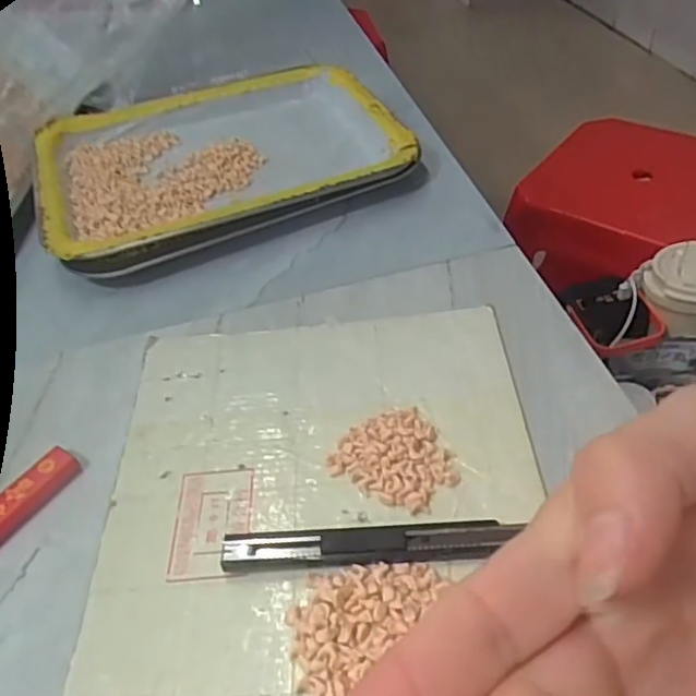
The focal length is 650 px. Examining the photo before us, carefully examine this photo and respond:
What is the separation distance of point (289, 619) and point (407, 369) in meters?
0.141

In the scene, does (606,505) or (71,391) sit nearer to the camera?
(606,505)

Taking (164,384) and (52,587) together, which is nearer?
(52,587)

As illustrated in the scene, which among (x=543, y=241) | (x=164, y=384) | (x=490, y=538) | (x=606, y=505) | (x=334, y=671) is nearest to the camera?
(x=606, y=505)

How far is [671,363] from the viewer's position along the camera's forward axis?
2.180 ft

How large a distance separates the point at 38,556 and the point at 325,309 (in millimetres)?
196

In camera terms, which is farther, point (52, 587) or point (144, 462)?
point (144, 462)

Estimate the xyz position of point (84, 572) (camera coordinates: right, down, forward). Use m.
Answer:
(-0.117, 0.099, 0.287)

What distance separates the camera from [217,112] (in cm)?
52.6

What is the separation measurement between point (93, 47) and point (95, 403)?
1.002ft

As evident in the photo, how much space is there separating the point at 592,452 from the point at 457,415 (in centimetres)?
19.4

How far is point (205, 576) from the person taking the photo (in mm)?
276

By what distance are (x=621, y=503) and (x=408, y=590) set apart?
0.519ft

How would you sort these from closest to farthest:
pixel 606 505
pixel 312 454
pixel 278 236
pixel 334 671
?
pixel 606 505, pixel 334 671, pixel 312 454, pixel 278 236

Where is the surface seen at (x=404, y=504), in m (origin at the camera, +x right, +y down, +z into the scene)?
(0.025, 0.070, 0.289)

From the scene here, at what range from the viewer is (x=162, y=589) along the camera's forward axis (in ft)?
0.902

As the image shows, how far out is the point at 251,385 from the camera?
13.80 inches

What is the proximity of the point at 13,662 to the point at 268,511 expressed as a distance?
4.62 inches

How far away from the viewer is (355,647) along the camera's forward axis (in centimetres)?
24.5

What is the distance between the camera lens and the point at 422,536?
0.893 feet

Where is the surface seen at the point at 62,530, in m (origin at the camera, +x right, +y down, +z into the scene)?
(-0.133, 0.085, 0.301)

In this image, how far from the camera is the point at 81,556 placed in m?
0.292

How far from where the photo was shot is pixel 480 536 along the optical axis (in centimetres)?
26.9
